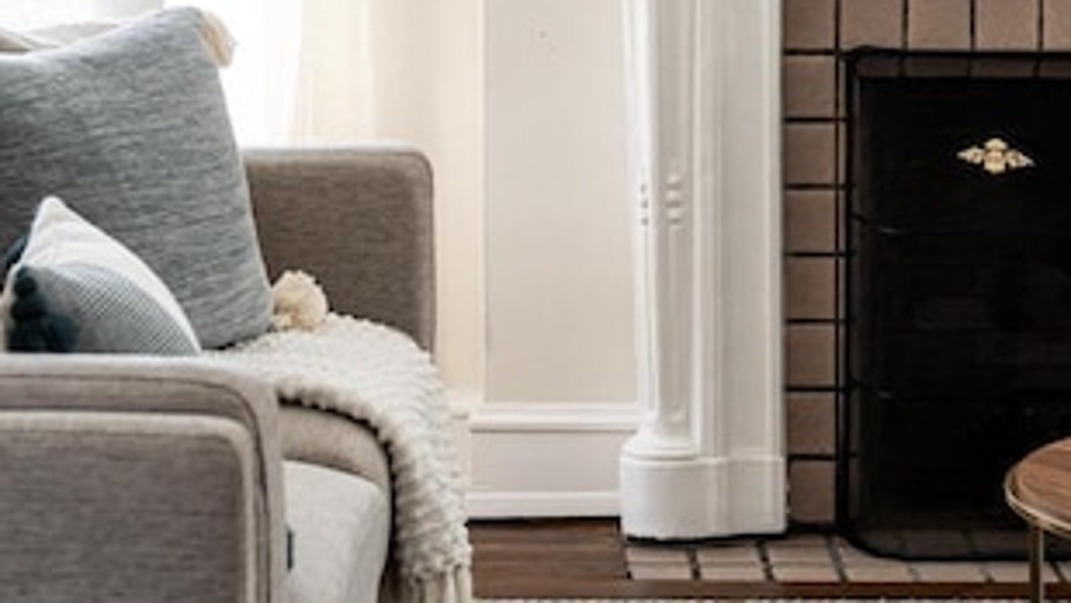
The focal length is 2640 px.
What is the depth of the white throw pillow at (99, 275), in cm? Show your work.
Opposite edges: (9, 338), (199, 338)
True span ≈ 18.5 cm
Apparent span = 199 - 9 = 190 px
Depth = focal length * true span / apparent span = 2640 * 18.5 / 190 = 257.1 cm
